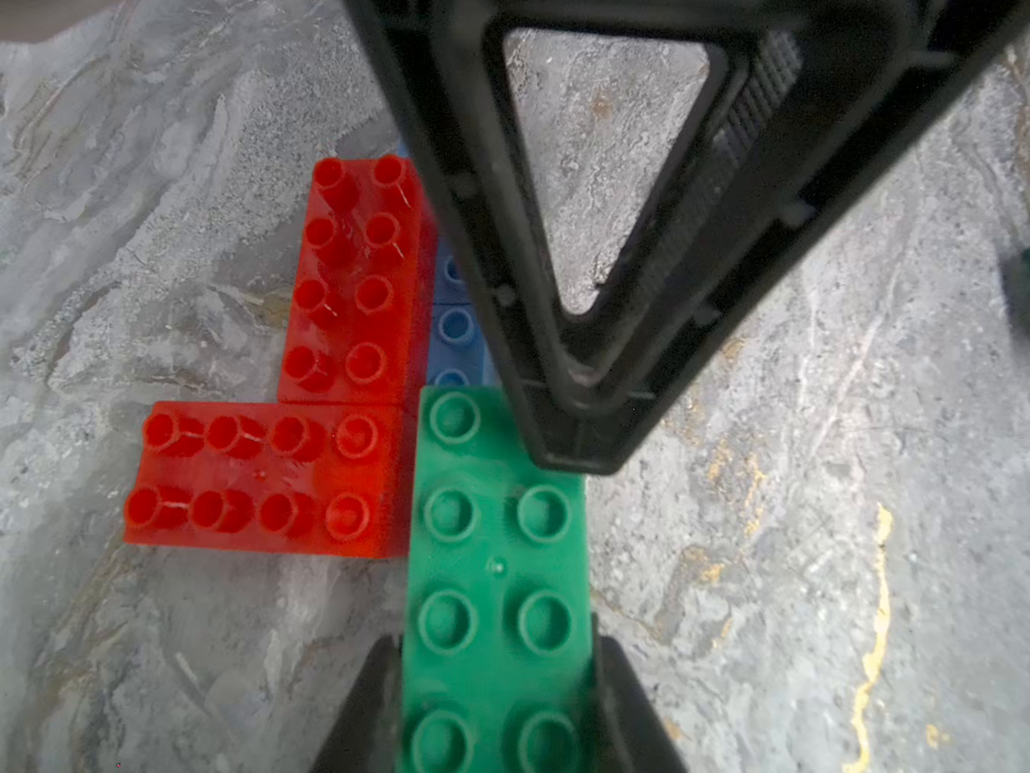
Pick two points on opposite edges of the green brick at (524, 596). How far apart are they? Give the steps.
Physical size ≈ 3.1 cm
Edges: (408, 593), (588, 598)
Apparent size = √((588 − 408)² + (598 − 593)²) = 180 px
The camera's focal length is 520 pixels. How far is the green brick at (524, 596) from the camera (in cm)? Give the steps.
Distance = focal length × physical size ÷ apparent size = 520 × 3.1 ÷ 180 = 9.0 cm
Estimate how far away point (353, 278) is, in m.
0.14
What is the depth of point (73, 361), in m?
0.18
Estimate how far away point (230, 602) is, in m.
0.15
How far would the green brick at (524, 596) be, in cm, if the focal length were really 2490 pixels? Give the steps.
Distance = focal length × physical size ÷ apparent size = 2490 × 3.1 ÷ 180 = 42.9 cm
